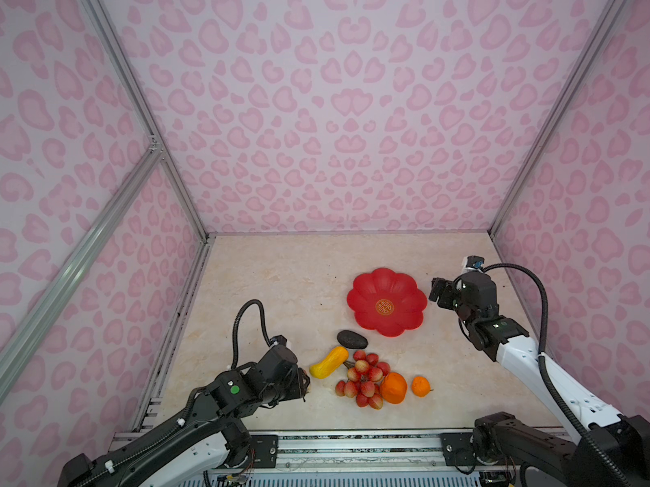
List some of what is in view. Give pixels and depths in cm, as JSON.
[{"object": "yellow squash", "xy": [320, 370], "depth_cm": 84.1}, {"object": "small orange tangerine", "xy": [420, 385], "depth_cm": 81.1}, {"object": "orange persimmon", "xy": [393, 386], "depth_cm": 79.2}, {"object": "red lychee bunch", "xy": [366, 374], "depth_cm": 79.6}, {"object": "red flower-shaped fruit bowl", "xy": [388, 303], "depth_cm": 102.3}]
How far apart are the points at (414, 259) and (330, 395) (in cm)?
58.2
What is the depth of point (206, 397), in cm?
53.1
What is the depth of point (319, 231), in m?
1.265
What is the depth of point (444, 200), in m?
1.159
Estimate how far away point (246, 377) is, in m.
0.598
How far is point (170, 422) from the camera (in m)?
0.492
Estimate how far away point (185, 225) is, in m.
1.157
